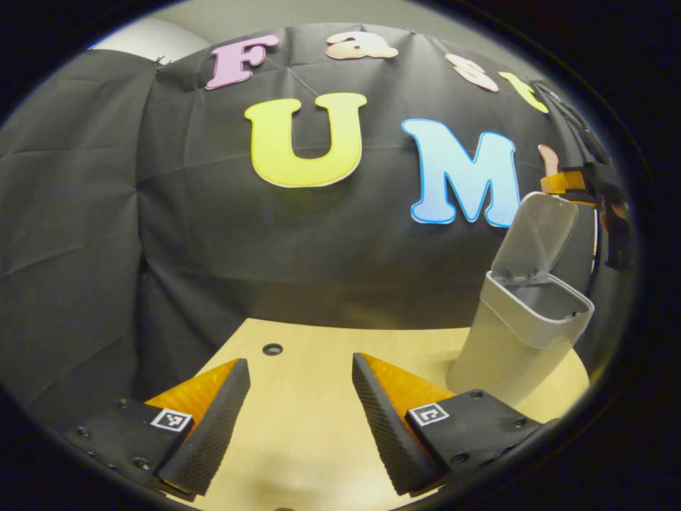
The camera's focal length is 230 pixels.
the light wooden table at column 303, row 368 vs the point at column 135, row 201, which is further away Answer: The point at column 135, row 201
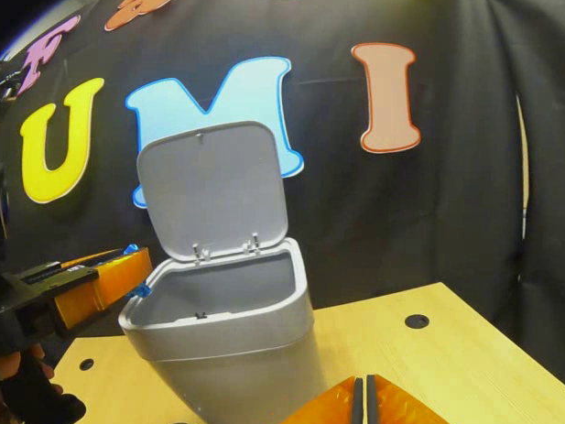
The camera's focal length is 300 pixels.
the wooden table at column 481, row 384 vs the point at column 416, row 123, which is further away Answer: The point at column 416, row 123
